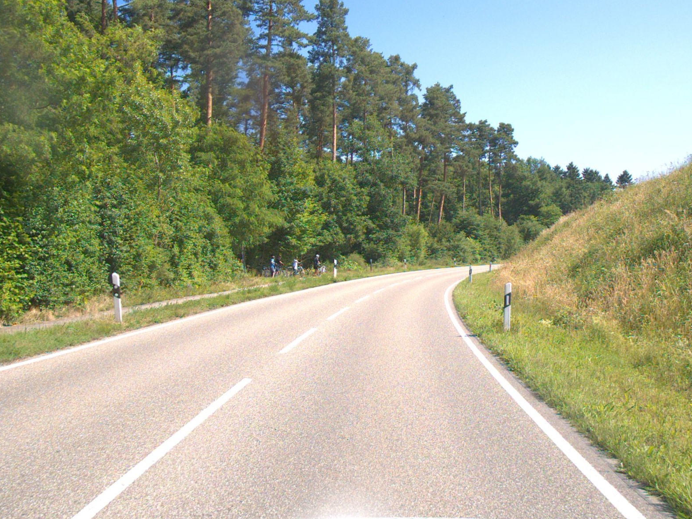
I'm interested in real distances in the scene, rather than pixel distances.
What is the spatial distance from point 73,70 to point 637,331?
13.8m

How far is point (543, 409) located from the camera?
725 cm

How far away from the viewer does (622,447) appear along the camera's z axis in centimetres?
556

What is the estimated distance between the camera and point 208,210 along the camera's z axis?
3493 cm

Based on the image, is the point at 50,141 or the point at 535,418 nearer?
the point at 535,418

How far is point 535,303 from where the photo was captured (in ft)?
62.8

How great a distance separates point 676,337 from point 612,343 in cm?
109

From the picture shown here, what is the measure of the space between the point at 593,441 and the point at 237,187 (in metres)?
36.1

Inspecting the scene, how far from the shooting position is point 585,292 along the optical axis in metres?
16.8

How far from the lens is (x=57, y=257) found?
19.3m

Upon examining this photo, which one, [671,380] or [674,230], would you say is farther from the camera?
[674,230]

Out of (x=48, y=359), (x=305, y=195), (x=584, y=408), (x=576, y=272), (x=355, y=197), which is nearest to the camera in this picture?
(x=584, y=408)

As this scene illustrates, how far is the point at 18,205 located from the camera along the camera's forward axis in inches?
692

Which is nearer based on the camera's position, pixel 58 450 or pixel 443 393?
pixel 58 450

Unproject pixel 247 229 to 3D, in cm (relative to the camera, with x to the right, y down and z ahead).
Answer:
(-624, -180, 4567)

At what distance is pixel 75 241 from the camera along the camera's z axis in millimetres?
20186

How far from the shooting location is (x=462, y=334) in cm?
1397

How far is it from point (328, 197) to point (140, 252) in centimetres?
4338

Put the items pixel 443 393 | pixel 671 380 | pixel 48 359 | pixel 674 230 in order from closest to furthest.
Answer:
pixel 443 393, pixel 671 380, pixel 48 359, pixel 674 230

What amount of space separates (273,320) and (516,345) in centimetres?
685

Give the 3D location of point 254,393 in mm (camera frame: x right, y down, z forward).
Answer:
(-996, 1396, 7839)

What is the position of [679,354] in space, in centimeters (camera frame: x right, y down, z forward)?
(434, 118, 910)

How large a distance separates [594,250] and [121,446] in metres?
18.5
